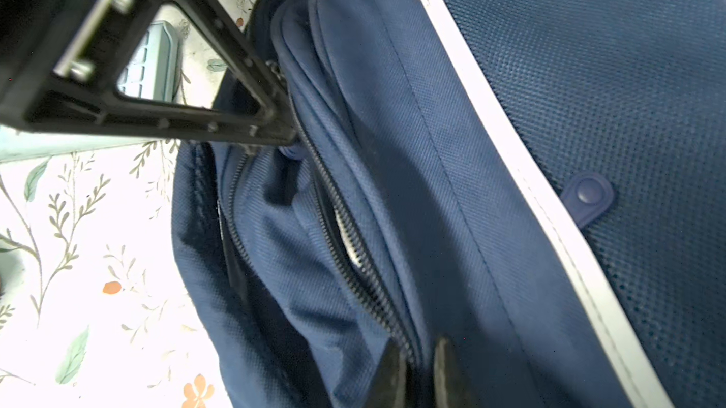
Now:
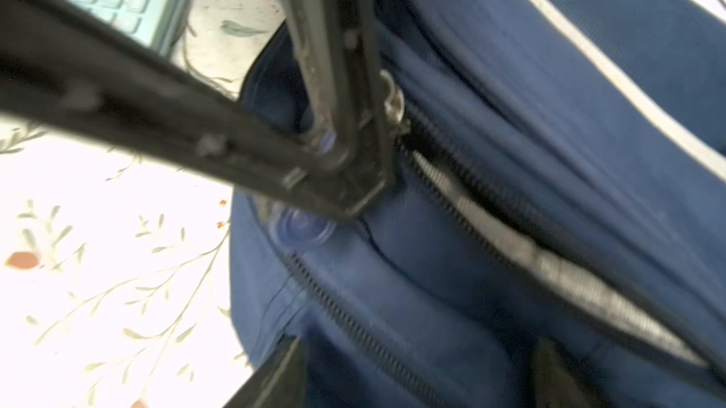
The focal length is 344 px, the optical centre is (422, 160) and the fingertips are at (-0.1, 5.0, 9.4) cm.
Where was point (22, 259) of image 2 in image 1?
[111, 287]
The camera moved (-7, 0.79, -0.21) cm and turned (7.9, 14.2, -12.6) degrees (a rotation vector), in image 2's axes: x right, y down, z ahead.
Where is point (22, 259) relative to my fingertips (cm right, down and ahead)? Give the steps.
Match in image 1: (111, 287)
Lens distortion: small
Corrected for the turn = (111, 287) rotated by (-7.9, -14.2, 12.6) degrees = (-165, 286)
Shift in x = -165 − 22 = -187 px
Pixels from centre = -165 − 422 = -587 px
Depth = (focal length × move right − pixels from centre × move ahead) / shift = (344 × (-7) − (-587) × (-0.21)) / (-187) = (-2408 − 123.27) / (-187) = -2531.27 / (-187) = 13.5 cm
Right of the camera ≈ -15.8 cm
Down from the camera ≈ 3.7 cm
From the fingertips = (right, down, depth) − fingertips = (-15.8, 3.7, 13.5) − (-0.1, 5.0, 9.4) = (-15.7, -1.3, 4.1) cm
Would the fingertips close on that exact spot? no
